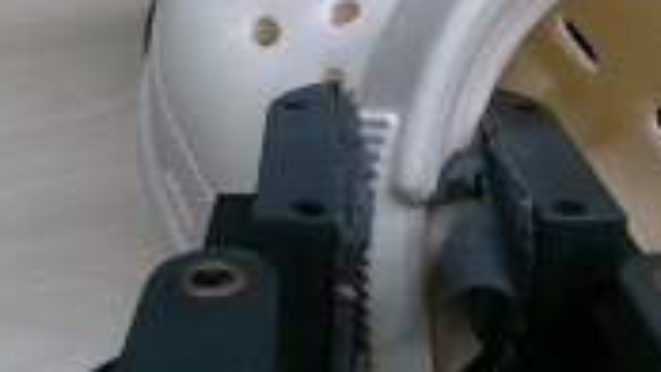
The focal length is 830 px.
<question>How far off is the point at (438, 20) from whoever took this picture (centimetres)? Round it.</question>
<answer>9 cm</answer>
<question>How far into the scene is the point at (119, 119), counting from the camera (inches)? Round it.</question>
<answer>15 in</answer>
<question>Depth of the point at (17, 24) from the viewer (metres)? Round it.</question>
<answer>0.42 m</answer>
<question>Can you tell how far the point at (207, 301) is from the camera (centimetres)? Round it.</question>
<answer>7 cm</answer>
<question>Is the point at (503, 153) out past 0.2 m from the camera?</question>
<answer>no</answer>
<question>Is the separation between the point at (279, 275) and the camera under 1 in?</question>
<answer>no</answer>
